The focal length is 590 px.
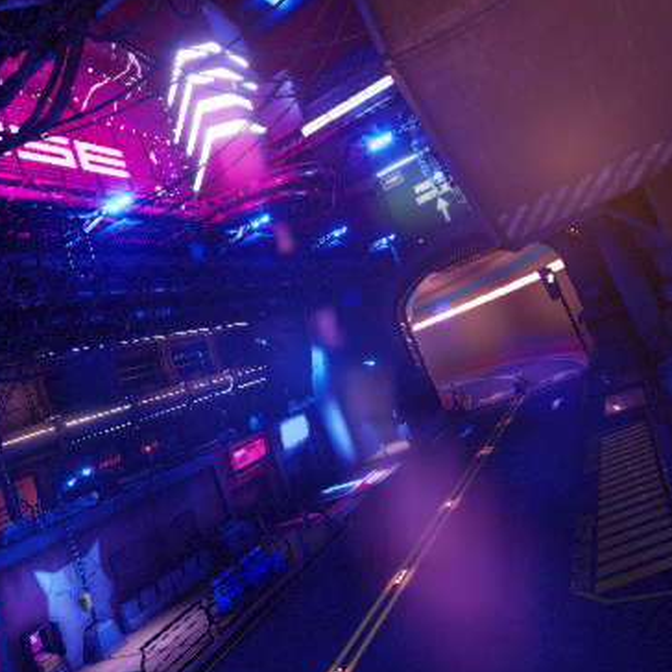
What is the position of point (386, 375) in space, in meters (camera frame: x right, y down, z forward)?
(3.61, 2.73, 44.75)

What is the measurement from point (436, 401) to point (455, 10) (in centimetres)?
3764

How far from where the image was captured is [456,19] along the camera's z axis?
928 centimetres

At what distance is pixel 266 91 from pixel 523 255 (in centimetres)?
2897

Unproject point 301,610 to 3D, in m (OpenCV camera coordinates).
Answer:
(-1.13, 8.31, 19.10)

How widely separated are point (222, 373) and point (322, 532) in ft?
59.4

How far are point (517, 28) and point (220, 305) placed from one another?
65.4 feet

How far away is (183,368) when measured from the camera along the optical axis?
4032cm

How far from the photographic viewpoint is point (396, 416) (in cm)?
4328

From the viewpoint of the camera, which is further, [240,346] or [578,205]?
[240,346]

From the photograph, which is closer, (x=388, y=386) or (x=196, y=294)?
(x=196, y=294)

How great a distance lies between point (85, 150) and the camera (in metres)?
35.9

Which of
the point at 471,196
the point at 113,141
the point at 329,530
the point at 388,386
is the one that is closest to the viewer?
the point at 471,196

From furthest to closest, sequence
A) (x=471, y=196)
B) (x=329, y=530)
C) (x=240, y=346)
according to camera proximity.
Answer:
1. (x=240, y=346)
2. (x=329, y=530)
3. (x=471, y=196)

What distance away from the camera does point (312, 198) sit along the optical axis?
38.4 meters

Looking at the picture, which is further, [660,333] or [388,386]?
[388,386]

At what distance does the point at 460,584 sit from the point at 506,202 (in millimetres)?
10406

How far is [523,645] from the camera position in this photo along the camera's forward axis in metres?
12.8

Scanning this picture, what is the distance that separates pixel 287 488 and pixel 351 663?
800 inches

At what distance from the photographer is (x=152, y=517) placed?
25.9 m

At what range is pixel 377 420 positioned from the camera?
4477cm

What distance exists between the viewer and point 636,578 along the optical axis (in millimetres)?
13684

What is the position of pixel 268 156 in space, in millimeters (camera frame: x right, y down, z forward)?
(-5877, -15534, 48953)
